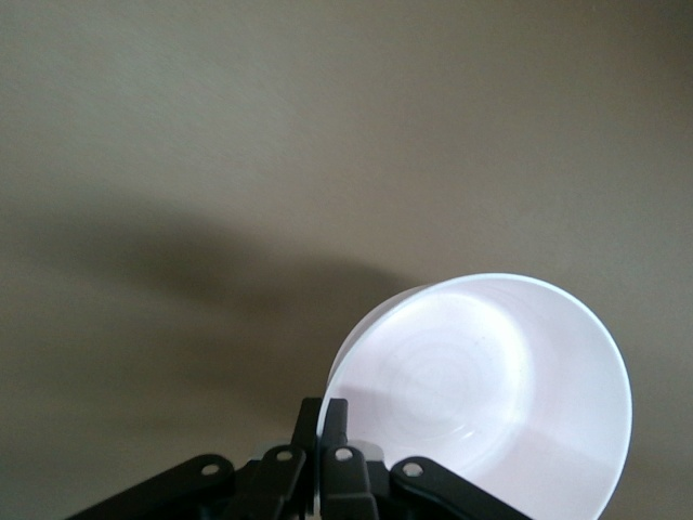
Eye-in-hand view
Tell me if point (661, 169) is farther away than point (50, 130). True or false?
Answer:
True.
How far back from the lens is point (325, 382)?
Answer:
28 cm.
Identify whichever of point (546, 297) and point (486, 39) lies farther from the camera.
Answer:
Point (486, 39).
please estimate depth for point (162, 234)
Answer:
23 cm.
